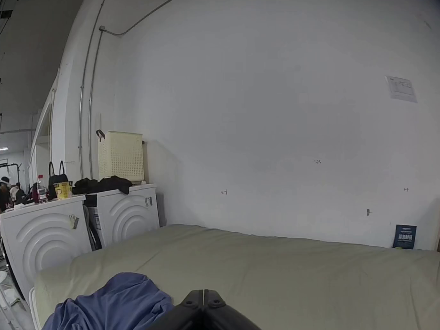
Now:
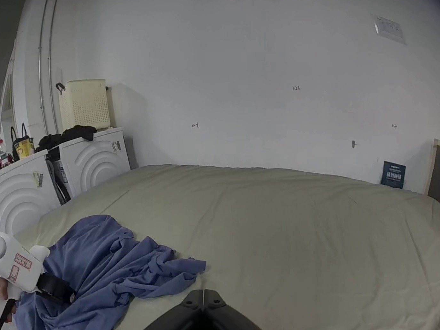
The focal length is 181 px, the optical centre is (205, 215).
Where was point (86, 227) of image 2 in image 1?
[124, 284]
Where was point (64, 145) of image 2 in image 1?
[101, 195]
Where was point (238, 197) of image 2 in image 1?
[263, 270]
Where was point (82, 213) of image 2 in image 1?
[117, 267]
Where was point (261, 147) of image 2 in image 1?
[284, 217]
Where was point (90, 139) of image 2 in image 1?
[126, 192]
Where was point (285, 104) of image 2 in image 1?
[307, 177]
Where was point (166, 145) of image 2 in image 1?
[195, 206]
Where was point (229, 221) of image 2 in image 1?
[255, 294]
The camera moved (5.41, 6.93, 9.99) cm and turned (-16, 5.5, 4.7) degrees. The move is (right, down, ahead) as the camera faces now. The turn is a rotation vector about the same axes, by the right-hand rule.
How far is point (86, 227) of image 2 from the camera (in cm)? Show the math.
Match in image 1: (124, 284)
Lens distortion: too large to triangulate
Depth: about 51.9 cm
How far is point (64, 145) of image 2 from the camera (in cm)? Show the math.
Match in image 1: (101, 195)
Lens distortion: too large to triangulate
Depth: about 83.2 cm
